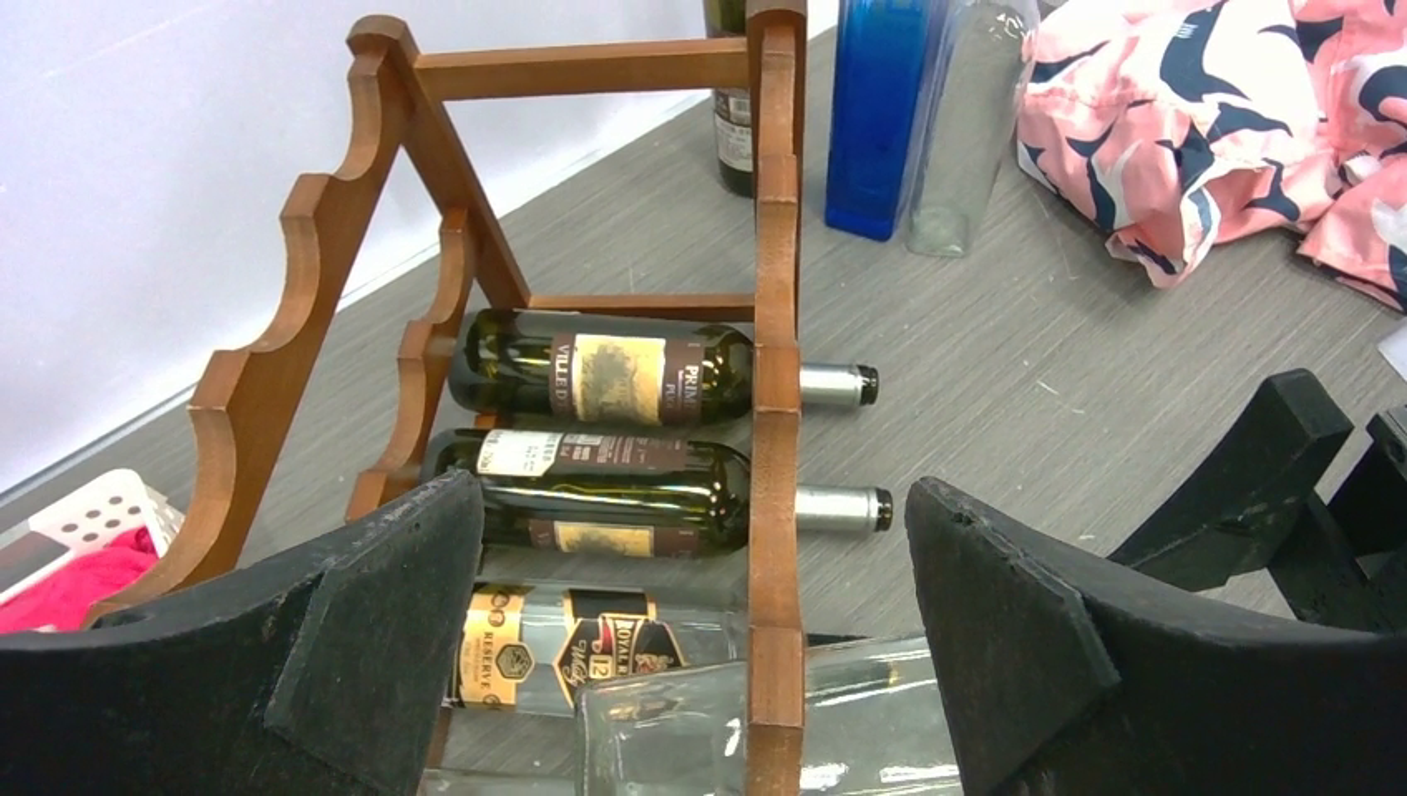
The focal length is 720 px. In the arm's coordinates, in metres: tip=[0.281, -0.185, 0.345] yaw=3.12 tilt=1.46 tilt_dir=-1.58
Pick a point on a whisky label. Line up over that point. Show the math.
Whisky label: at (495, 662)
Where the gripper would land: (754, 739)
Offset right in the picture ≈ -0.133 m
Offset up in the picture ≈ 0.028 m
Picture right, in the arm's axes = (cos(yaw), sin(yaw)) = (cos(3.12), sin(3.12)) = (-1.000, 0.022)
Picture up, in the arm's axes = (-sin(yaw), cos(yaw)) = (-0.022, -1.000)
Move = offset right × picture right + offset up × picture up = -0.133 × (-1.000, 0.022) + 0.028 × (-0.022, -1.000) = (0.132, -0.031) m
Target = tip + move = (0.281, -0.185) + (0.132, -0.031) = (0.413, -0.216) m
Distance to move = √(0.132² + (-0.031)²) = 0.136 m
Lined up already (within 0.02 m)? 0.136 ≥ 0.02, so no
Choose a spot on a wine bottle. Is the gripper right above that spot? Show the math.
Wine bottle: at (588, 368)
Where the gripper would land: (754, 739)
Offset right in the picture ≈ -0.097 m
Offset up in the picture ≈ 0.211 m
Picture right, in the arm's axes = (cos(yaw), sin(yaw)) = (cos(3.12), sin(3.12)) = (-1.000, 0.022)
Picture up, in the arm's axes = (-sin(yaw), cos(yaw)) = (-0.022, -1.000)
Move = offset right × picture right + offset up × picture up = -0.097 × (-1.000, 0.022) + 0.211 × (-0.022, -1.000) = (0.092, -0.213) m
Target = tip + move = (0.281, -0.185) + (0.092, -0.213) = (0.373, -0.398) m
Distance to move = √(0.092² + (-0.213)²) = 0.232 m
Lined up (within 0.02 m)? 0.232 ≥ 0.02, so no
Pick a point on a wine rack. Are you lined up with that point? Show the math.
Wine rack: at (402, 82)
Where the gripper would land: (754, 739)
Offset right in the picture ≈ -0.163 m
Offset up in the picture ≈ 0.282 m
Picture right, in the arm's axes = (cos(yaw), sin(yaw)) = (cos(3.12), sin(3.12)) = (-1.000, 0.022)
Picture up, in the arm's axes = (-sin(yaw), cos(yaw)) = (-0.022, -1.000)
Move = offset right × picture right + offset up × picture up = -0.163 × (-1.000, 0.022) + 0.282 × (-0.022, -1.000) = (0.157, -0.286) m
Target = tip + move = (0.281, -0.185) + (0.157, -0.286) = (0.438, -0.471) m
Distance to move = √(0.157² + (-0.286)²) = 0.326 m
Lined up (within 0.02 m)? 0.326 ≥ 0.02, so no
